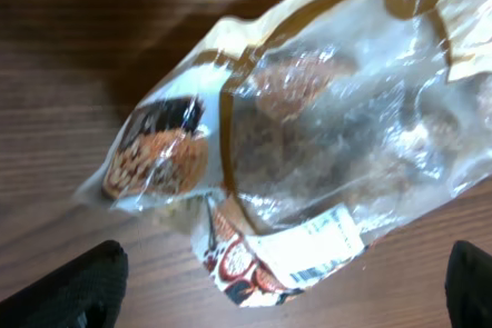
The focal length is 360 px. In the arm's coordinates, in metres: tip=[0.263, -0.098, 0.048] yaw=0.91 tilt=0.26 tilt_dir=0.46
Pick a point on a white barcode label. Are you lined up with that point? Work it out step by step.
White barcode label: pixel (303, 252)
Going straight down, the gripper lands at: (253, 177)
Gap right in the picture ≈ 0.017 m
Gap up in the picture ≈ -0.037 m
Picture right, in the arm's axes = (cos(yaw), sin(yaw)) = (cos(0.91), sin(0.91)) = (0.614, 0.790)
Picture up, in the arm's axes = (-sin(yaw), cos(yaw)) = (-0.790, 0.614)
Move = gap right × picture right + gap up × picture up = 0.017 × (0.614, 0.790) + (-0.037) × (-0.790, 0.614) = (0.040, -0.009) m
Target = tip + move = (0.263, -0.098) + (0.040, -0.009) = (0.303, -0.107) m
Distance to move = √(0.040² + (-0.009)²) = 0.041 m
Lined up (within 0.02 m)? 0.041 ≥ 0.02, so no
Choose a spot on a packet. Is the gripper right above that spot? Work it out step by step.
Packet: pixel (424, 71)
Going straight down, the gripper lands at: (253, 177)
Gap right in the picture ≈ 0.061 m
Gap up in the picture ≈ 0.031 m
Picture right, in the arm's axes = (cos(yaw), sin(yaw)) = (cos(0.91), sin(0.91)) = (0.614, 0.790)
Picture up, in the arm's axes = (-sin(yaw), cos(yaw)) = (-0.790, 0.614)
Move = gap right × picture right + gap up × picture up = 0.061 × (0.614, 0.790) + 0.031 × (-0.790, 0.614) = (0.013, 0.067) m
Target = tip + move = (0.263, -0.098) + (0.013, 0.067) = (0.276, -0.031) m
Distance to move = √(0.013² + 0.067²) = 0.068 m
Lined up (within 0.02 m)? 0.068 ≥ 0.02, so no
